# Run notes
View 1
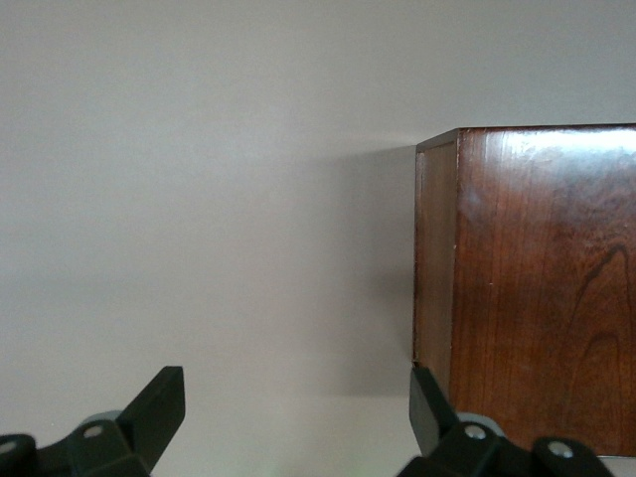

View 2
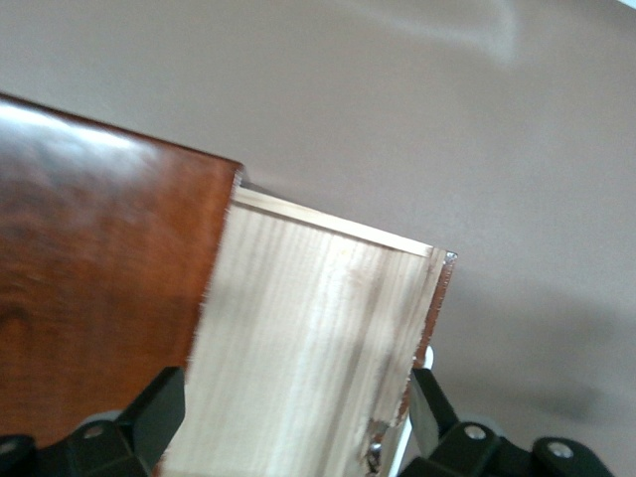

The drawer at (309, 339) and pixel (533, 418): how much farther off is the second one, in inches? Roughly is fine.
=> Roughly 7 inches
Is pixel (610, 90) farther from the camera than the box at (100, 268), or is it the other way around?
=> Pixel (610, 90)
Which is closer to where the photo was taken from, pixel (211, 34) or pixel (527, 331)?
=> Pixel (211, 34)
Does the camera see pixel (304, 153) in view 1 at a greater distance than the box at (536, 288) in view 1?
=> Yes
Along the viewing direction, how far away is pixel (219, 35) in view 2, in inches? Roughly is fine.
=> Roughly 16 inches
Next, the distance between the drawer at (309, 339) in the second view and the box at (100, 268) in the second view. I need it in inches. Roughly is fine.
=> Roughly 7 inches
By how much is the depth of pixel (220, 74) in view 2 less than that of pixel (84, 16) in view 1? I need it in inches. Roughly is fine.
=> 5 inches
